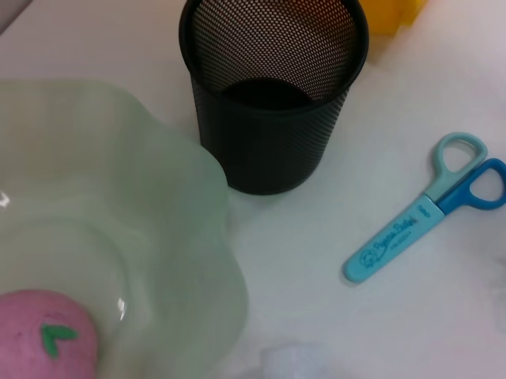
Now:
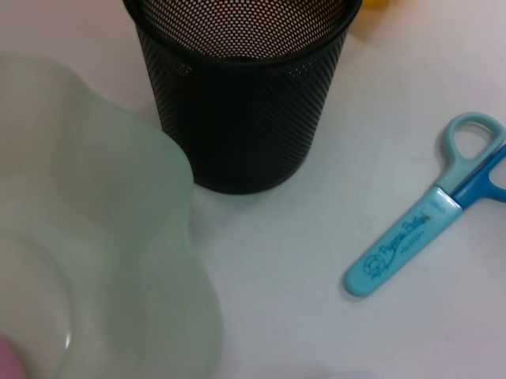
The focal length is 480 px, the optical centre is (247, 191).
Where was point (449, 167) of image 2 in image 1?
[436, 179]
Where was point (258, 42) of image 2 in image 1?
[281, 67]
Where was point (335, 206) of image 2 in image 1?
[340, 207]
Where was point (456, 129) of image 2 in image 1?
[445, 146]
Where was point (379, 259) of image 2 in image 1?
[373, 253]
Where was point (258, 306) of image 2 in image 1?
[273, 287]
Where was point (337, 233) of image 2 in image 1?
[340, 230]
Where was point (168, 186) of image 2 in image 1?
[208, 193]
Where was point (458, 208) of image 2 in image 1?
[441, 213]
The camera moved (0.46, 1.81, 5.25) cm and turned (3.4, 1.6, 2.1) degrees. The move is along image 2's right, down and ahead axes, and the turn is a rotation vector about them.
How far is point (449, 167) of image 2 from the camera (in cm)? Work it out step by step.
Same point in image 1: (436, 179)
Lens distortion: small
Corrected for the turn = (436, 179) rotated by (-3.4, -1.6, -2.1) degrees = (421, 201)
Disparity in y = 201 - 167 = 34 px
Pixels from centre = 201 - 191 = 10 px
Depth = (focal length * move down - pixels from centre * move ahead) / disparity = (480 * 1.81 - 10 * 5.25) / 34 = (868.8 - 52.5) / 34 = 816.3 / 34 = 24.0 cm
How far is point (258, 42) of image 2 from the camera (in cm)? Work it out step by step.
Same point in image 1: (281, 67)
Lens distortion: small
Corrected for the turn = (281, 67) rotated by (-3.4, -1.6, -2.1) degrees = (263, 96)
Disparity in y = 96 - 42 = 54 px
Pixels from centre = 96 - 191 = -95 px
Depth = (focal length * move down - pixels from centre * move ahead) / disparity = (480 * 1.81 - (-95) * 5.25) / 54 = (868.8 - (-498.75)) / 54 = 1367.55 / 54 = 25.3 cm
